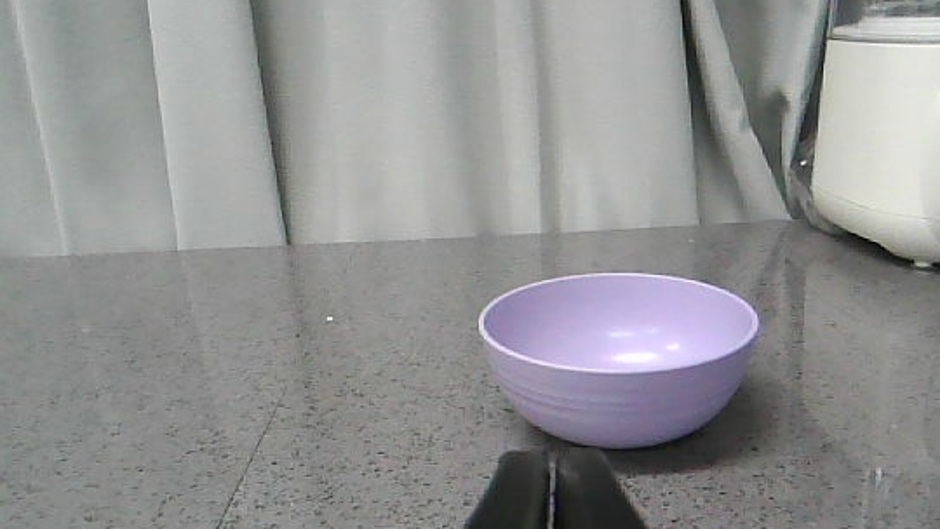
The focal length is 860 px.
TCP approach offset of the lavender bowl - 21.2 centimeters
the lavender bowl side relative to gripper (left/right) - right
